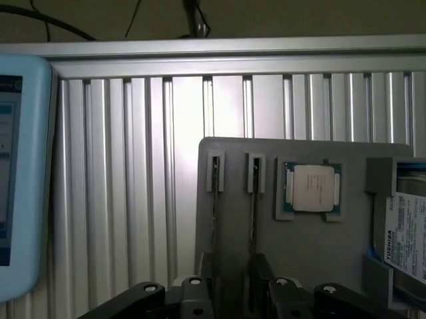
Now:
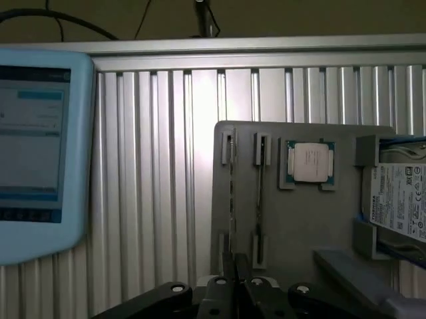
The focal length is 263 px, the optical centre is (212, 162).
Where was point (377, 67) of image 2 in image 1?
[391, 73]
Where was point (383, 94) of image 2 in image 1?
[398, 105]
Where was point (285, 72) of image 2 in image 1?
[284, 79]
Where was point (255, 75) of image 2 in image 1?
[248, 82]
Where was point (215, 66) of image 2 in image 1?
[201, 73]
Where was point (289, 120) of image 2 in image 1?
[288, 136]
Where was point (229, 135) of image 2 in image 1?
[215, 157]
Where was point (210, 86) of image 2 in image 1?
[194, 95]
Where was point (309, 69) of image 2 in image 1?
[312, 76]
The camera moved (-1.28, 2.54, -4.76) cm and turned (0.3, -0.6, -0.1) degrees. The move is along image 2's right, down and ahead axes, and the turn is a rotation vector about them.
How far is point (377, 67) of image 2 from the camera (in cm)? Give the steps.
Match in image 1: (391, 73)
Lens distortion: small
Without the rotation = (391, 73) rotated by (-0.3, 0.6, 0.1) degrees = (395, 74)
Shift in x = 395 − 377 = 18 px
Pixels from centre = 395 − 212 = 183 px
Depth = (focal length × move right − pixels from centre × move ahead) / shift = (263 × (-1.28) − 183 × (-4.76)) / 18 = (-336.64 − (-871.08)) / 18 = 534.44 / 18 = 29.7 cm
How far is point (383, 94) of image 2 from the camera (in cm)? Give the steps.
Match in image 1: (398, 105)
Lens distortion: small
Without the rotation = (398, 105) rotated by (-0.3, 0.6, 0.1) degrees = (402, 106)
Shift in x = 402 − 383 = 19 px
Pixels from centre = 402 − 212 = 190 px
Depth = (focal length × move right − pixels from centre × move ahead) / shift = (263 × (-1.28) − 190 × (-4.76)) / 19 = (-336.64 − (-904.4)) / 19 = 567.76 / 19 = 29.9 cm
